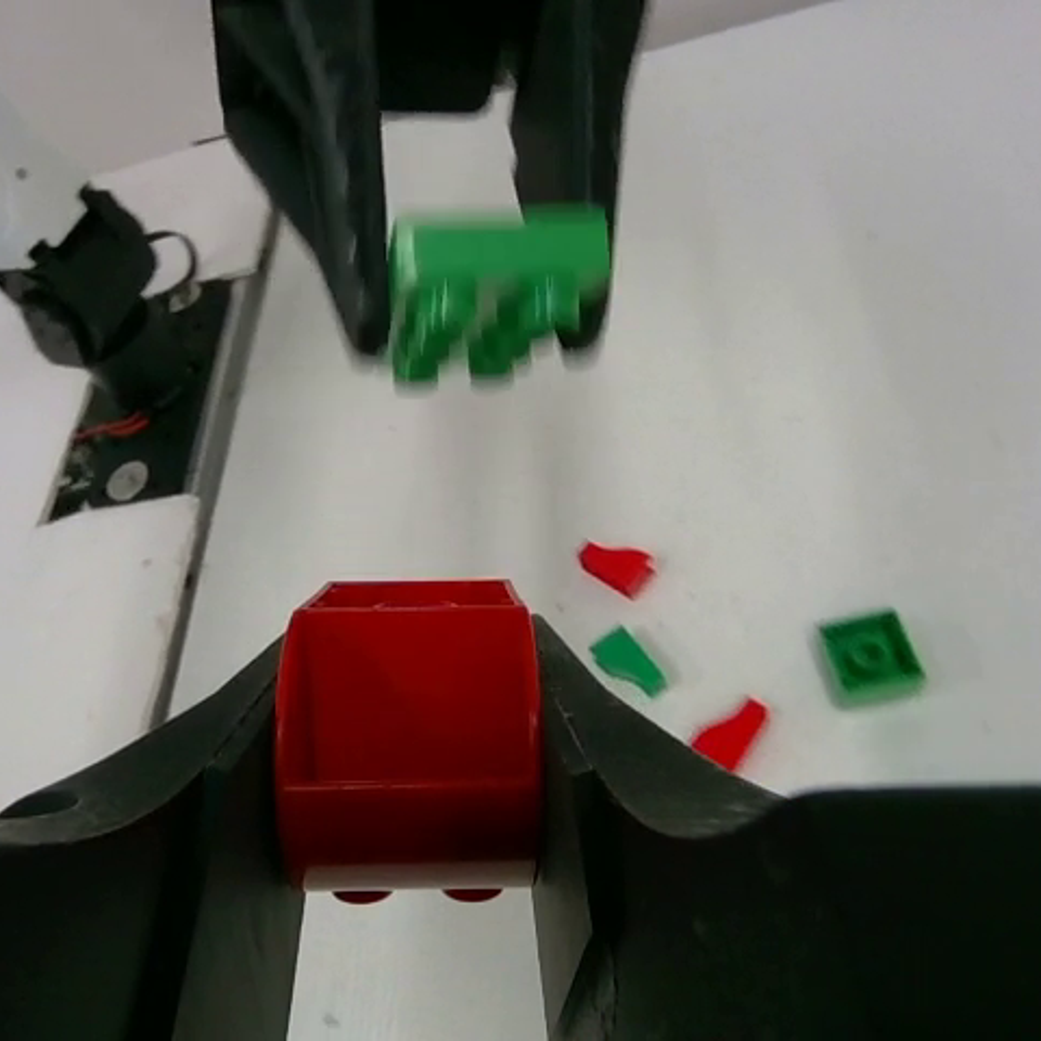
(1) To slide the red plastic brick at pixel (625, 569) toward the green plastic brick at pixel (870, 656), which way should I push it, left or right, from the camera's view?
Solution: right
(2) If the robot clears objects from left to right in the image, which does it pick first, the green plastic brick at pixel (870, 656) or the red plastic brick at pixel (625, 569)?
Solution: the red plastic brick
